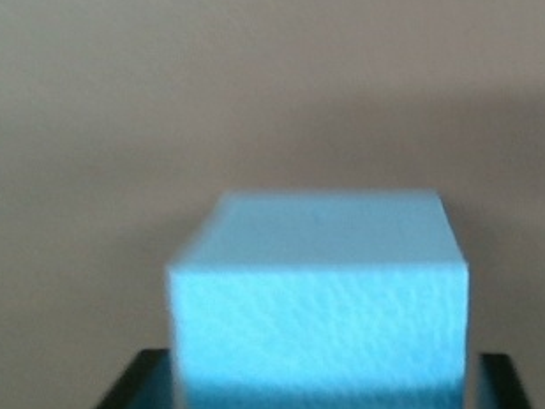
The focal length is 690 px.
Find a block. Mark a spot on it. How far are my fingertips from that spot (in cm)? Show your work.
Where the fingertips would meet: at (329, 381), depth ~ 16.4 cm
Block: at (318, 397), depth ~ 13.6 cm
Ahead = object depth - fingertip depth = 13.6 - 16.4 = -2.8 cm
Right of the fingertips ~ 0.0 cm
Down from the fingertips ~ -0.7 cm
Straight-line distance = sqrt(ahead**2 + right**2 + down**2) = sqrt((-2.8)**2 + 0.0**2 + (-0.7)**2) = 2.9 cm
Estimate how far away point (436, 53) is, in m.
0.19
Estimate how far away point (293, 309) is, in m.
0.13
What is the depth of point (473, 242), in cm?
20.0
